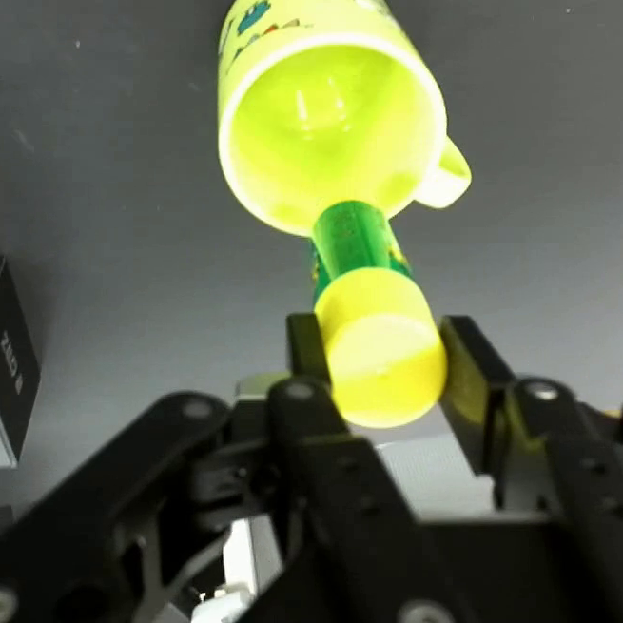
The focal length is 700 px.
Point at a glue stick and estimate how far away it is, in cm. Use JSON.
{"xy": [355, 237], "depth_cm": 19.5}
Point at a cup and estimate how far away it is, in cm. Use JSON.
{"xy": [302, 19], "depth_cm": 25.5}
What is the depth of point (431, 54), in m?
0.352
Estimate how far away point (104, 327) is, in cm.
45.5
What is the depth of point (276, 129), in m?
0.329
